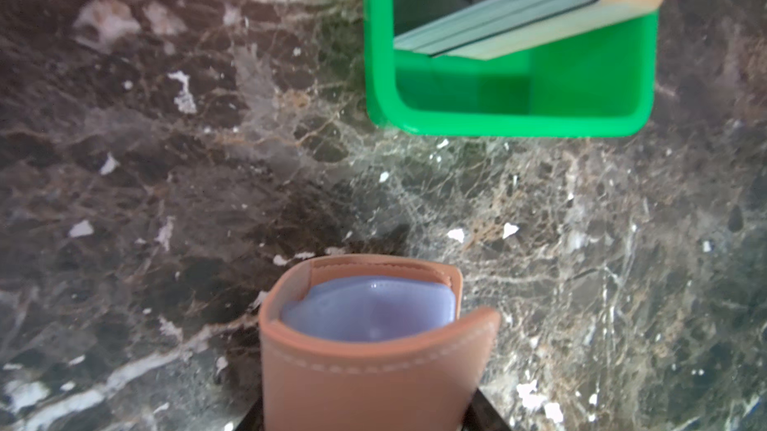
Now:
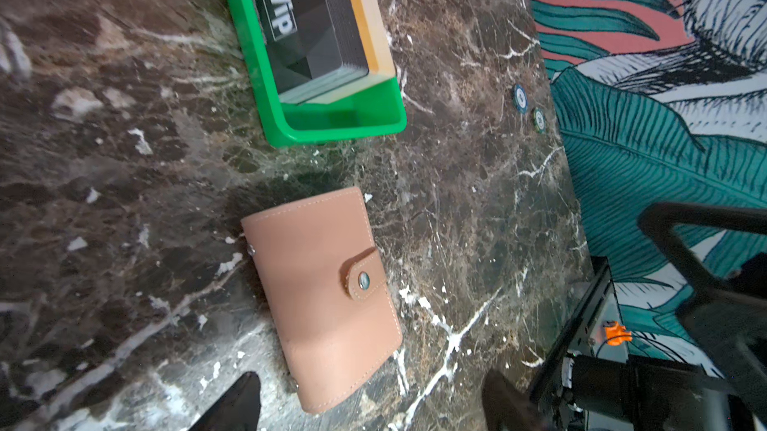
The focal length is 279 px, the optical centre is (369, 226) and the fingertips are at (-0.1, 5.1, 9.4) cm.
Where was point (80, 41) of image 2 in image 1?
out of view
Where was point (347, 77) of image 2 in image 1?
[549, 4]
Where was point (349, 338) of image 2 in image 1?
out of view
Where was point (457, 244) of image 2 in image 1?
[642, 333]
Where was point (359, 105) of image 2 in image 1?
[542, 67]
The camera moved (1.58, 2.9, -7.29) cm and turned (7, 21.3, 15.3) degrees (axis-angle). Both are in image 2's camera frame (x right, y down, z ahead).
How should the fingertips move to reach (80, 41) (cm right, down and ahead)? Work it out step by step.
In image 1: out of view, so can't triangulate
Depth by eye ≈ 12.7 cm
Right of the camera ≈ -13.2 cm
Down from the camera ≈ -7.9 cm
From the fingertips = (right, down, depth) − fingertips = (-13.2, -7.9, 12.7) − (-0.1, 5.1, 9.4) = (-13.1, -13.0, 3.3) cm
Between the fingers? no
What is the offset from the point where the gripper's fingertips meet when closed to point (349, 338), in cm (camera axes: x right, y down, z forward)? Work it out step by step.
In image 1: out of view, so can't triangulate
Depth by eye ≈ 15.9 cm
Right of the camera ≈ -1.1 cm
Down from the camera ≈ 6.0 cm
From the fingertips = (right, down, depth) − fingertips = (-1.1, 6.0, 15.9) − (-0.1, 5.1, 9.4) = (-1.0, 0.9, 6.5) cm
Between the fingers? no
